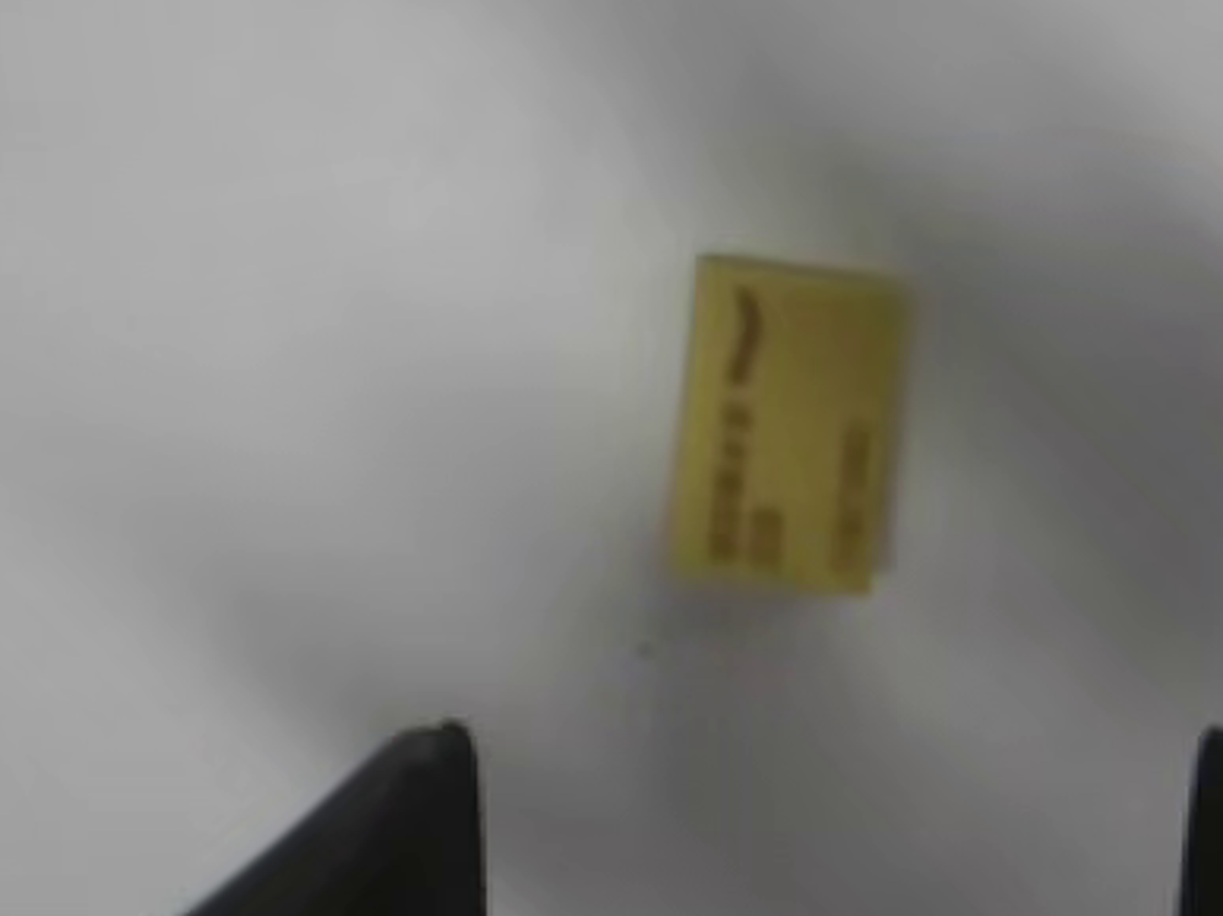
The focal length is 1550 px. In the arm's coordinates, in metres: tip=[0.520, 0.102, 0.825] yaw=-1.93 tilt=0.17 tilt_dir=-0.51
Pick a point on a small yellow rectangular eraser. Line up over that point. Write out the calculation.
Small yellow rectangular eraser: at (801, 349)
Spot straight below the gripper: (809, 640)
Error right in the picture ≈ -0.002 m
Error up in the picture ≈ 0.033 m
Picture right, in the arm's axes = (cos(yaw), sin(yaw)) = (cos(-1.93), sin(-1.93)) = (-0.352, -0.936)
Picture up, in the arm's axes = (-sin(yaw), cos(yaw)) = (0.936, -0.352)
Move = error right × picture right + error up × picture up = -0.002 × (-0.352, -0.936) + 0.033 × (0.936, -0.352) = (0.032, -0.010) m
Target = tip + move = (0.520, 0.102) + (0.032, -0.010) = (0.552, 0.092) m
Length of the move = √(0.032² + (-0.010)²) = 0.034 m
Already lined up (within 0.02 m)? 0.034 ≥ 0.02, so no
